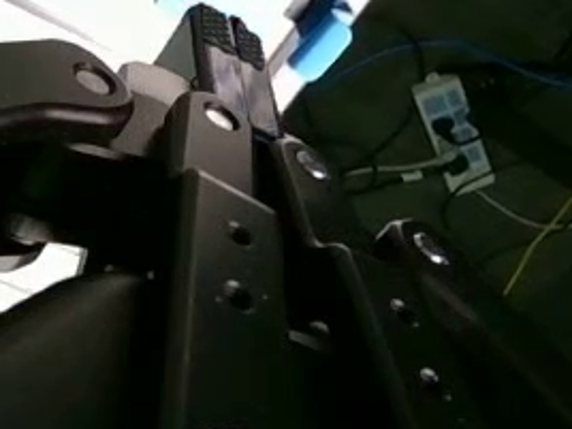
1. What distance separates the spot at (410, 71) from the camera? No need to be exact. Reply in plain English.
Along the camera's viewing axis, the spot at (410, 71) is 135 cm out.
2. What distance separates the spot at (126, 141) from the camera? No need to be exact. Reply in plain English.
Along the camera's viewing axis, the spot at (126, 141) is 11 cm out.
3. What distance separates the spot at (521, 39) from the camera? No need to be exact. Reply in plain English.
Along the camera's viewing axis, the spot at (521, 39) is 133 cm out.
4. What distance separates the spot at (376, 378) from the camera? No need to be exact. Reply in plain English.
Along the camera's viewing axis, the spot at (376, 378) is 9 cm out.
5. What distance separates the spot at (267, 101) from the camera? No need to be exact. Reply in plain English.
Along the camera's viewing axis, the spot at (267, 101) is 14 cm out.
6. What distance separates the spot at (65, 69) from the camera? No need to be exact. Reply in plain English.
Along the camera's viewing axis, the spot at (65, 69) is 11 cm out.
